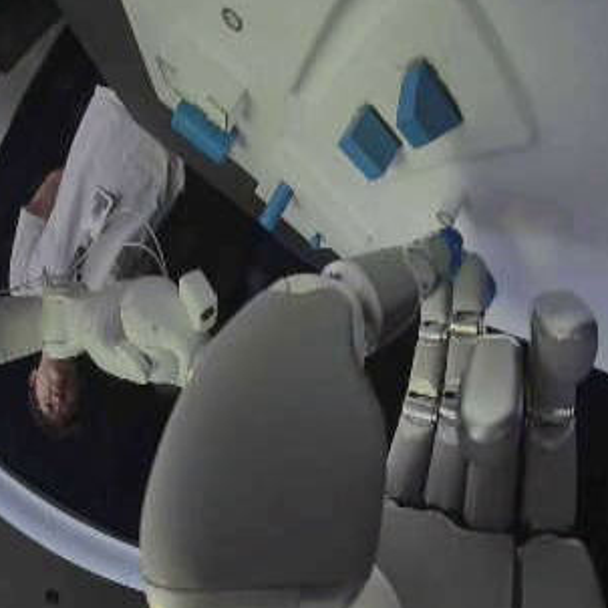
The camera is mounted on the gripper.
- how far is it the surface at <387, 45> to the surface at <439, 156>
Use metres. Roughly is fine.
= 0.04
- how far is it the surface at <512, 315> to the surface at <262, 186>
Use metres. Roughly is fine.
= 0.29
- how far is it the surface at <480, 152> to the surface at <524, 270>
Use metres. Roughly is fine.
= 0.08
- I need the depth offset of the surface at <238, 256> relative to the surface at <480, 152>, please. Use metres. Roughly is fine.
= 0.65
- i need the depth for the surface at <387, 45>
Use metres. Roughly is fine.
= 0.08
